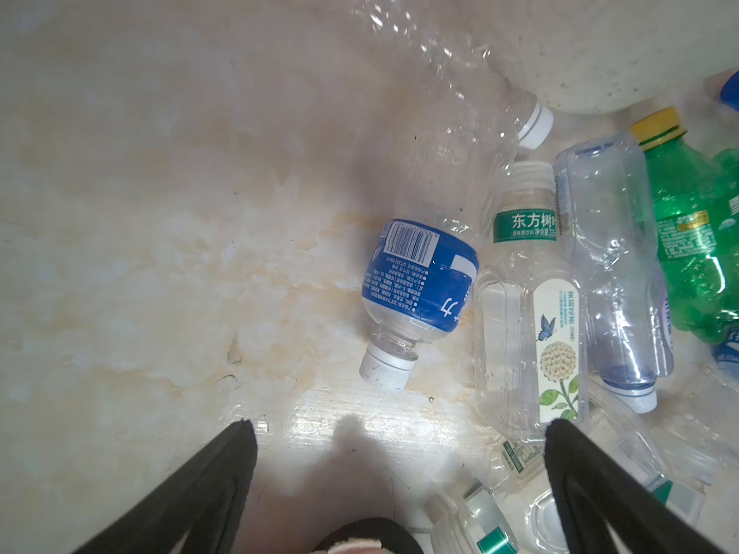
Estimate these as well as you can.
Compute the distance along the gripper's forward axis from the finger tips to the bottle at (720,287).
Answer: 0.120m more.
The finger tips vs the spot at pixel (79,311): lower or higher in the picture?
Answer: In the picture, the finger tips appear lower than the spot at pixel (79,311).
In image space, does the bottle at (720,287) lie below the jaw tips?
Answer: No.
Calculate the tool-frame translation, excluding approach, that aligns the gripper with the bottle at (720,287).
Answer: The gripper should go 0.226m right and 0.022m down.
